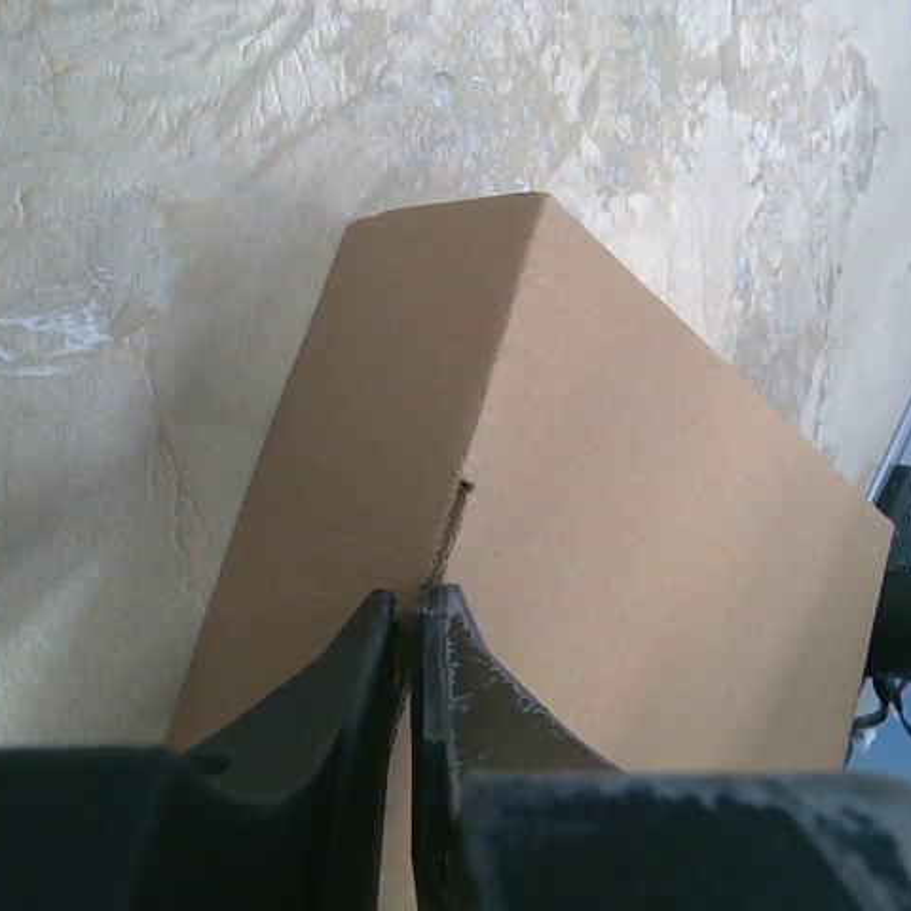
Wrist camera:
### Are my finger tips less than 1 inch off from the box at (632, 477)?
no

